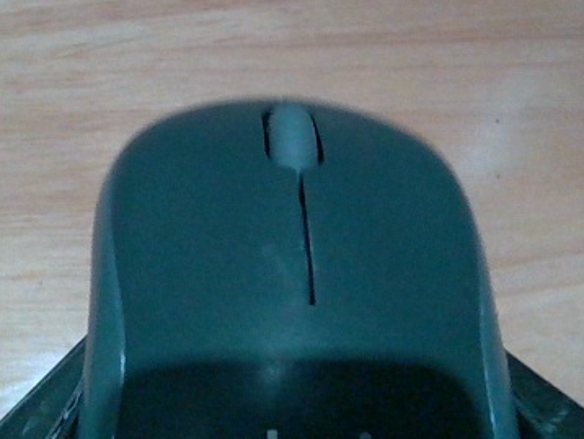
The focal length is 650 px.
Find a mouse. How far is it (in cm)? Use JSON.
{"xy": [299, 346], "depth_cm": 7.5}
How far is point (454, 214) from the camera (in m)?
0.097
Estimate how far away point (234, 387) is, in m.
0.072
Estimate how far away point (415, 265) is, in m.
0.084
